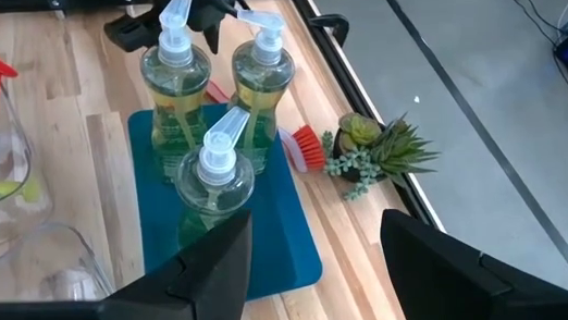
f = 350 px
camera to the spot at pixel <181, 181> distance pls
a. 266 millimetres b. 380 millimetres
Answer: a
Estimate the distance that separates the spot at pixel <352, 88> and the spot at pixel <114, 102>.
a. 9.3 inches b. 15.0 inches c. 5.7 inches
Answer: b
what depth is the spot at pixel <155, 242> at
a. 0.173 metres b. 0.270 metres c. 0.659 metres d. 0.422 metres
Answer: d
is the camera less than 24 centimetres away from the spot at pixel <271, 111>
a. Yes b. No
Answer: b
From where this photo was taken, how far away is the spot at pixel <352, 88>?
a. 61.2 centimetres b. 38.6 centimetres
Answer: a
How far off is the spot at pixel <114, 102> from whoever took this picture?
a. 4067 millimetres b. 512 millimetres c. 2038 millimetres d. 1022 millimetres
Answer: b
